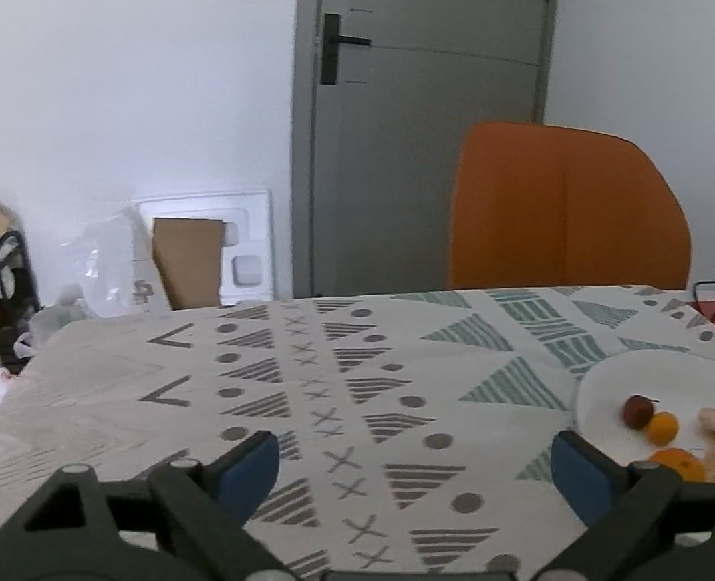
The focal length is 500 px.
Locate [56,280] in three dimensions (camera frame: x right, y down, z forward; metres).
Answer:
(-1.105, -0.054, 1.580)

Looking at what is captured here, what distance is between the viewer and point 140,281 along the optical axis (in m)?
1.449

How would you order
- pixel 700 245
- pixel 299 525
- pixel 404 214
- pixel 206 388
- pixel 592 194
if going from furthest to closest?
pixel 404 214 → pixel 700 245 → pixel 592 194 → pixel 206 388 → pixel 299 525

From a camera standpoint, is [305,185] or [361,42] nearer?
[361,42]

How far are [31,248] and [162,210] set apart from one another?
1.785 ft

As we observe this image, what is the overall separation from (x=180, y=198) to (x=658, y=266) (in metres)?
1.400

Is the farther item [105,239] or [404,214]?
[404,214]

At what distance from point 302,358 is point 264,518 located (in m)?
0.162

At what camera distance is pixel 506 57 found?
1.545m

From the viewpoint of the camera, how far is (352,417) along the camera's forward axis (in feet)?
1.076

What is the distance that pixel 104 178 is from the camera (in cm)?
149.6

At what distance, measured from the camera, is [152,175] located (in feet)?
5.015

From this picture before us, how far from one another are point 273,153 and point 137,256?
546mm

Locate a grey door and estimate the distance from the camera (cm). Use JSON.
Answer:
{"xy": [423, 75], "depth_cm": 153.5}

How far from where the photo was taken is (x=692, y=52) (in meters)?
0.911

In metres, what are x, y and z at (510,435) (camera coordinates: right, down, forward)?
(0.101, 0.097, 0.312)

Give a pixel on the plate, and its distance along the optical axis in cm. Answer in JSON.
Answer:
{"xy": [623, 382], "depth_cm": 32.5}

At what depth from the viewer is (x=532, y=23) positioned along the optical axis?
4.922 feet

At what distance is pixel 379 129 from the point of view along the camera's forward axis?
158.9cm

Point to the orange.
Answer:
[680,463]
